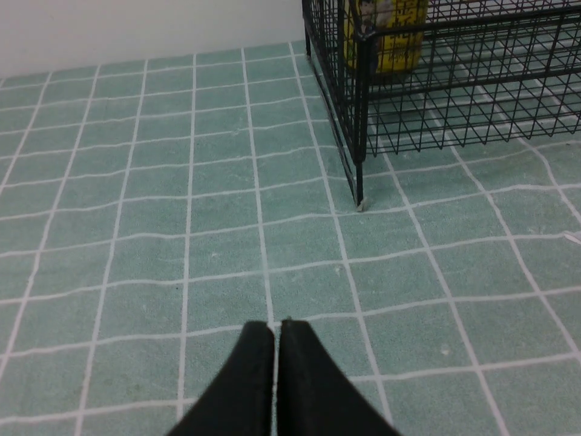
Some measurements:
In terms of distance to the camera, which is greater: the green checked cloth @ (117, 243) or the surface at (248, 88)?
surface at (248, 88)

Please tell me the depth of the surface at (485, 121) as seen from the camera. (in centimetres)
42.6

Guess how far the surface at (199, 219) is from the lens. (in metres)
0.355

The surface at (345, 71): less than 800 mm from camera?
Yes.

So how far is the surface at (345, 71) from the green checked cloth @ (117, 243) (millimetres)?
181

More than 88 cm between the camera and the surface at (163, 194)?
No.

